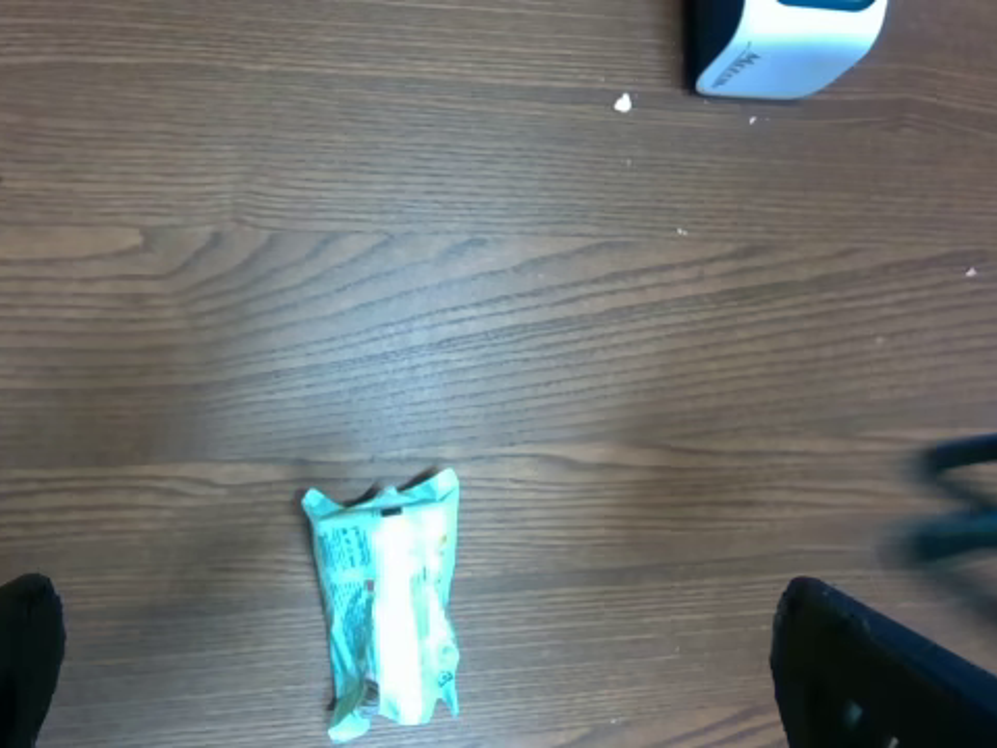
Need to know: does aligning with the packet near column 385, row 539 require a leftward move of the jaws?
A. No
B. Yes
B
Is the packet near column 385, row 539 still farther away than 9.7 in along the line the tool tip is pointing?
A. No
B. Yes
A
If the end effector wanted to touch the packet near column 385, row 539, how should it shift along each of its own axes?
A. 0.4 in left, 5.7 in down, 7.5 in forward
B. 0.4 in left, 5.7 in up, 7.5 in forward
A
